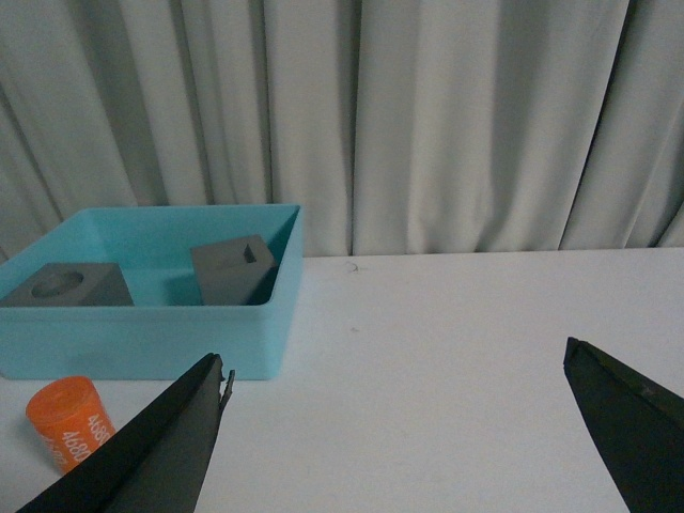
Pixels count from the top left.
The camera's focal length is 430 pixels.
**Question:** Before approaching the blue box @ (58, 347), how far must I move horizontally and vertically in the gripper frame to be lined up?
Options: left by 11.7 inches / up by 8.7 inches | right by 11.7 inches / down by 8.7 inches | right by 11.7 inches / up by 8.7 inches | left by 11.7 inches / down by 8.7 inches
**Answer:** left by 11.7 inches / down by 8.7 inches

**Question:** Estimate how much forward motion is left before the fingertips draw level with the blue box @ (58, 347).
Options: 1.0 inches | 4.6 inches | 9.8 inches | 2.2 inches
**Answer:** 9.8 inches

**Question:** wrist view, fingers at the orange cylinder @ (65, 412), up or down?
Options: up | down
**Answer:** down

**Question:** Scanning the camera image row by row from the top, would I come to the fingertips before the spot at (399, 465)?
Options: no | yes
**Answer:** yes

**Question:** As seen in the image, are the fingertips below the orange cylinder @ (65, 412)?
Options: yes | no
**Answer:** no

